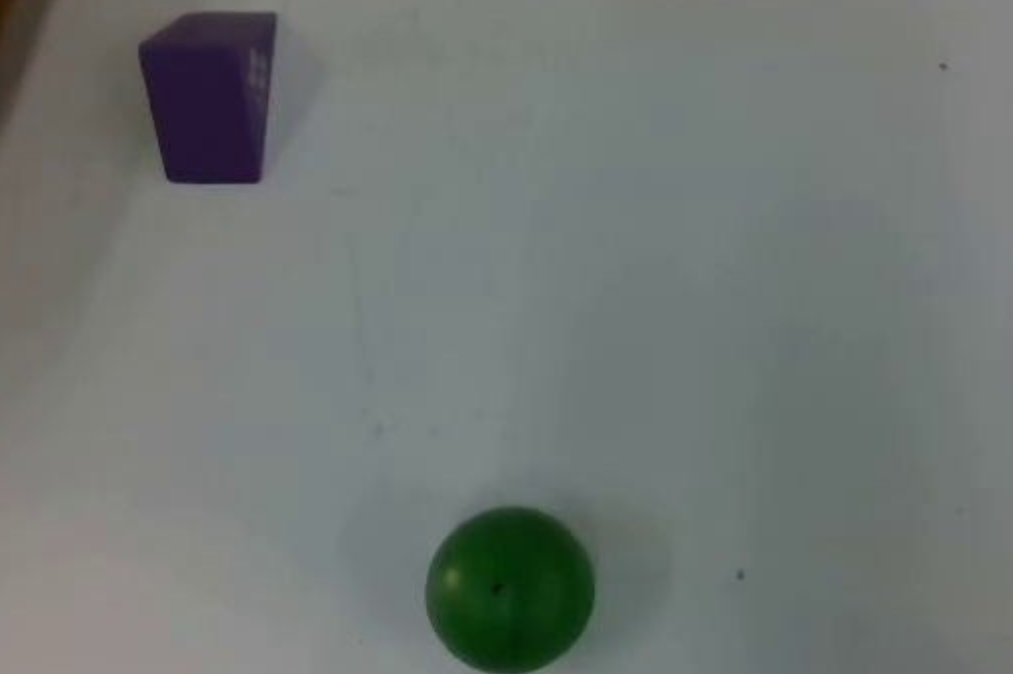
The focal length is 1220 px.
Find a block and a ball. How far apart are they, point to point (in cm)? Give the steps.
Block: pixel (211, 93), depth: about 36.1 cm
Ball: pixel (511, 591), depth: about 30.9 cm
Difference across the image: about 17.0 cm
Depth difference = 36.1 - 30.9 = 5.2 cm
Distance = sqrt(difference across the image^2 + depth difference^2) = sqrt(17.0^2 + 5.2^2) = 17.8 cm
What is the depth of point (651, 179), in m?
0.374
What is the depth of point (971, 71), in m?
0.377
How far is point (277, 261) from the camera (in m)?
0.373
